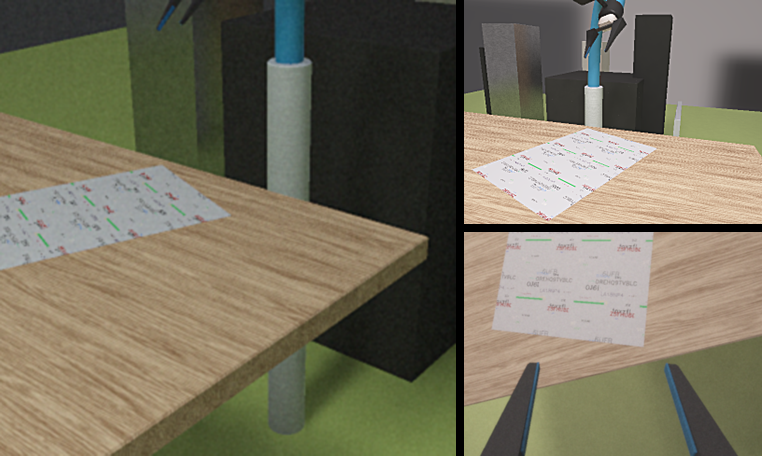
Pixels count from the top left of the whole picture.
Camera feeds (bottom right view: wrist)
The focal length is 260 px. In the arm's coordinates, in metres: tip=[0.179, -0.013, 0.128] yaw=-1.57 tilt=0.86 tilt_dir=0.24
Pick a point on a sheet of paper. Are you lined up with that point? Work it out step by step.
Sheet of paper: pixel (582, 239)
Going straight down, the gripper lands at: (633, 360)
Gap right in the image ≈ -0.065 m
Gap up in the image ≈ 0.162 m
Image right, in the arm's axes = (cos(yaw), sin(yaw)) = (cos(-1.57), sin(-1.57)) = (0.001, -1.000)
Image up, in the arm's axes = (-sin(yaw), cos(yaw)) = (1.000, 0.001)
Move = gap right × image right + gap up × image up = -0.065 × (0.001, -1.000) + 0.162 × (1.000, 0.001) = (0.162, 0.065) m
New position = tip + move = (0.179, -0.013) + (0.162, 0.065) = (0.341, 0.052) m
Length of the move = √(0.162² + 0.065²) = 0.175 m
Lined up (within 0.02 m)? 0.175 ≥ 0.02, so no
